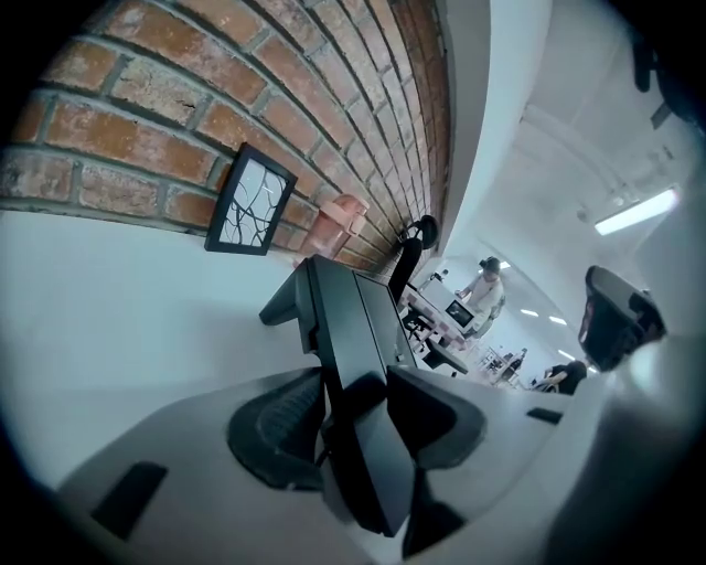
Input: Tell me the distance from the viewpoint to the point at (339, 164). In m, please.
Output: Maybe 0.301 meters.
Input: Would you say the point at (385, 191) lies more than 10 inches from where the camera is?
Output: yes
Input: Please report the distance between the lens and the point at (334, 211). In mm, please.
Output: About 280 millimeters from the camera.
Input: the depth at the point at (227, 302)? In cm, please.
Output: Roughly 16.6 centimeters.
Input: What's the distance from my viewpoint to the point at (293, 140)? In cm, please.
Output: Looks like 20.5 centimeters.
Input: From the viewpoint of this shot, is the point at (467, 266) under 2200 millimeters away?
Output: no
